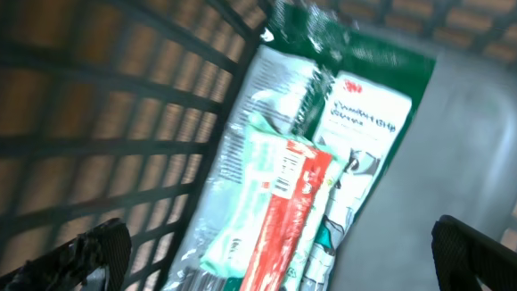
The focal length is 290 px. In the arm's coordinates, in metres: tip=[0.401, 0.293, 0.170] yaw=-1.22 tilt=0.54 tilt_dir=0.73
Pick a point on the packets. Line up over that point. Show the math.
Packets: pixel (299, 194)
Going straight down, the gripper lands at: (314, 185)
Offset right in the picture ~ -0.011 m
Offset up in the picture ~ -0.006 m
Picture right, in the arm's axes = (cos(yaw), sin(yaw)) = (cos(-1.22), sin(-1.22)) = (0.344, -0.939)
Picture up, in the arm's axes = (-sin(yaw), cos(yaw)) = (0.939, 0.344)
Move = offset right * picture right + offset up * picture up = -0.011 * (0.344, -0.939) + (-0.006) * (0.939, 0.344) = (-0.009, 0.008) m
Target = tip + move = (0.401, 0.293) + (-0.009, 0.008) = (0.392, 0.301) m
Distance to move = sqrt((-0.009)**2 + 0.008**2) = 0.012 m
Already lined up (within 0.02 m)? 0.012 < 0.02, so yes
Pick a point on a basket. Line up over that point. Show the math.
Basket: pixel (130, 87)
Going straight down, the gripper lands at: (314, 185)
Offset right in the picture ~ -0.089 m
Offset up in the picture ~ 0.059 m
Picture right, in the arm's axes = (cos(yaw), sin(yaw)) = (cos(-1.22), sin(-1.22)) = (0.344, -0.939)
Picture up, in the arm's axes = (-sin(yaw), cos(yaw)) = (0.939, 0.344)
Move = offset right * picture right + offset up * picture up = -0.089 * (0.344, -0.939) + 0.059 * (0.939, 0.344) = (0.025, 0.104) m
Target = tip + move = (0.401, 0.293) + (0.025, 0.104) = (0.426, 0.397) m
Distance to move = sqrt(0.025**2 + 0.104**2) = 0.107 m
Already lined up (within 0.02 m)? 0.107 >= 0.02, so no
